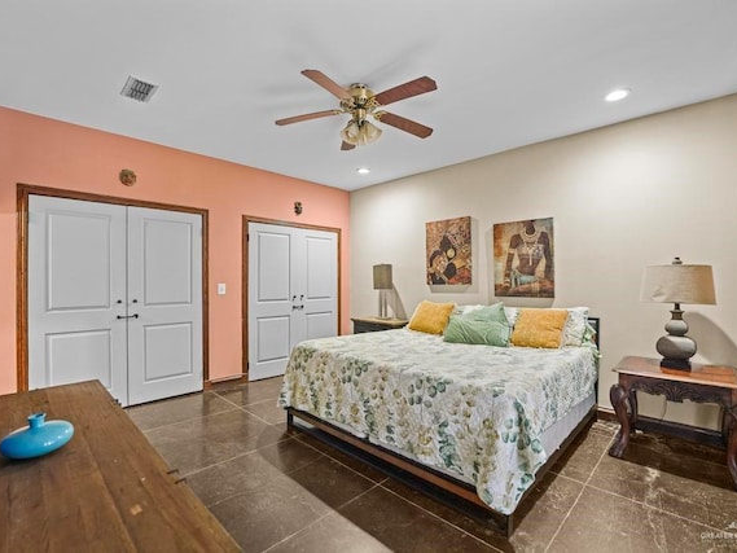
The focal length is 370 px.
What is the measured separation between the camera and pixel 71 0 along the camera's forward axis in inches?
72.9

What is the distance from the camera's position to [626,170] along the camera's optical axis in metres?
3.33

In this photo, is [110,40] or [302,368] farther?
[302,368]

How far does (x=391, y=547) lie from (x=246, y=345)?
3.25m

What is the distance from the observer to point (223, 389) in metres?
4.26

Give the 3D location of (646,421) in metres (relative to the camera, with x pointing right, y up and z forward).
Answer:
(2.36, -1.23, 3.22)

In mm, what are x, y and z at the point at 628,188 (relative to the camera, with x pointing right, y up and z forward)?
(2276, 772, 3321)

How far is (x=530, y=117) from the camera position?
10.7ft

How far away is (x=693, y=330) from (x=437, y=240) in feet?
8.38

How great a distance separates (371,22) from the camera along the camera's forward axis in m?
2.06

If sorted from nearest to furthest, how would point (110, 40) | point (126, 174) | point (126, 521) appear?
point (126, 521) < point (110, 40) < point (126, 174)

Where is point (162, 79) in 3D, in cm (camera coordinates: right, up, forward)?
(-145, 139, 259)

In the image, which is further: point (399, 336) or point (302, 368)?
point (399, 336)

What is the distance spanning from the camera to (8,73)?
2.49 meters

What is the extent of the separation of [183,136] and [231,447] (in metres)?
2.90

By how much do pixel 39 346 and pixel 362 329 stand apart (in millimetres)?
3336

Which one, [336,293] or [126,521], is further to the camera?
[336,293]

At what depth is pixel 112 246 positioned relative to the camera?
11.6ft

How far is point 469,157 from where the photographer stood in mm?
4305

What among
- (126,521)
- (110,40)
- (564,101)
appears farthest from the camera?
(564,101)

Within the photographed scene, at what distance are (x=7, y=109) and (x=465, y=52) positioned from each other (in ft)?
11.9

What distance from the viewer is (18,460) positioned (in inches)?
44.7

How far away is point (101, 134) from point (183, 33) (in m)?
2.00
